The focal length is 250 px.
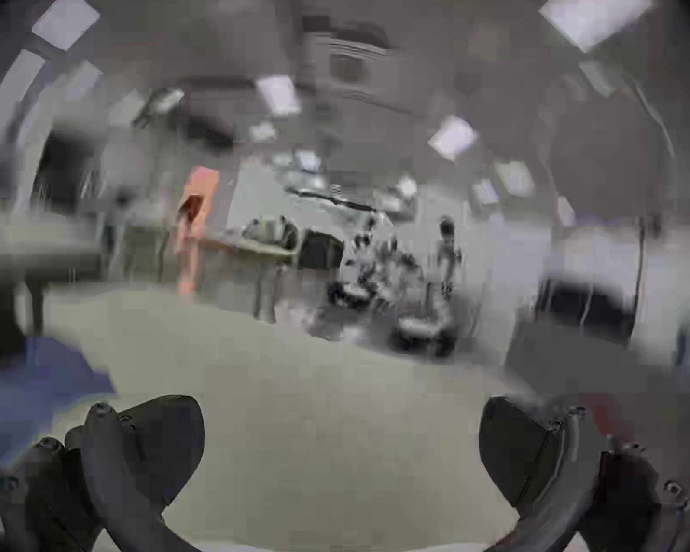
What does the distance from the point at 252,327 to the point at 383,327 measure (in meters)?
2.281

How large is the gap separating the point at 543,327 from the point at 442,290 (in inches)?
69.18

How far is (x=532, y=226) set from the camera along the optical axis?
226.7 centimetres

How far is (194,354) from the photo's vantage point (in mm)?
733

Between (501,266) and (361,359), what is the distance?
2751 millimetres

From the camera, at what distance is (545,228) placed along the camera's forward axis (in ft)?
6.723

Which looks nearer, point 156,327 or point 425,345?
point 156,327

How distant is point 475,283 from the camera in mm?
3406

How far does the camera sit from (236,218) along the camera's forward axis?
6479 millimetres

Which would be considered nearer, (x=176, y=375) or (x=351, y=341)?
(x=176, y=375)

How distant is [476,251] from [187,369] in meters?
3.900

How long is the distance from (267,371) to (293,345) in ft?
0.893

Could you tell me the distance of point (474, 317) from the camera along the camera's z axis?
3.267m

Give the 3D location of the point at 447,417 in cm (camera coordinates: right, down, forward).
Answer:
(28.6, 39.2, 57.4)

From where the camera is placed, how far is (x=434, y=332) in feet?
7.838

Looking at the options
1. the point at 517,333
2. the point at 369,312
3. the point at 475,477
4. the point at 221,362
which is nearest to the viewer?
the point at 475,477

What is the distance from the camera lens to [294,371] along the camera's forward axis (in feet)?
2.549

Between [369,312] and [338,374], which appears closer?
[338,374]

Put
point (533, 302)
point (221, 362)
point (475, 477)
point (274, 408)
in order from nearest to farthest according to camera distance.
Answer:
point (475, 477) → point (274, 408) → point (221, 362) → point (533, 302)

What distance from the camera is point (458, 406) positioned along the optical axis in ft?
2.077

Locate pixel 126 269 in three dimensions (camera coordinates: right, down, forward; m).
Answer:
(-2.333, -0.084, 1.949)

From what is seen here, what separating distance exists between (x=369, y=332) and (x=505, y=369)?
2.054 meters

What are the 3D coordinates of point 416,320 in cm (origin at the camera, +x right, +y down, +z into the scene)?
(76.1, 46.7, 250.4)
